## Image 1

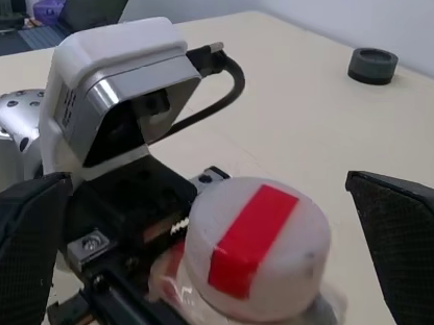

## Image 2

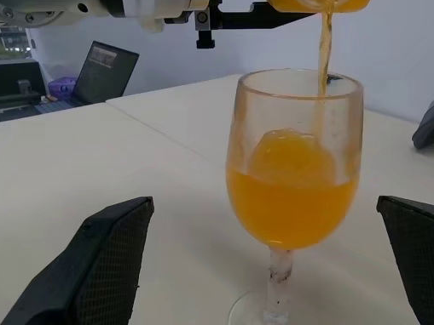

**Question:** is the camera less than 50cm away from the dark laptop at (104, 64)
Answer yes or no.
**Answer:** No.

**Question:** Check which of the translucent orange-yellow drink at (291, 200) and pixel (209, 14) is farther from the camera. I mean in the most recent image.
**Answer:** Pixel (209, 14).

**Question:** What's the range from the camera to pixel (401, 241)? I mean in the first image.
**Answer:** 8.6cm.

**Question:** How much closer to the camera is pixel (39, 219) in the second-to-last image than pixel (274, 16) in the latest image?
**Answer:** 13.7cm.

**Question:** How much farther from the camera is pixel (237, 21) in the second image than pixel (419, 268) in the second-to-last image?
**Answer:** 13.7cm.

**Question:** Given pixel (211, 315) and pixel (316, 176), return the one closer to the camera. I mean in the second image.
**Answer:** Pixel (316, 176).

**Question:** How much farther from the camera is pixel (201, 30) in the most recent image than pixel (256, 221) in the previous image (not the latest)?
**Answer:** 11.3cm.

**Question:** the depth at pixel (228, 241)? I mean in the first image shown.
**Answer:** 10.3cm.

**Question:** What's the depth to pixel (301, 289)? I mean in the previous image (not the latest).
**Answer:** 10.5cm.

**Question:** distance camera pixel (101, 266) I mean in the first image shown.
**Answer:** 14.1cm.

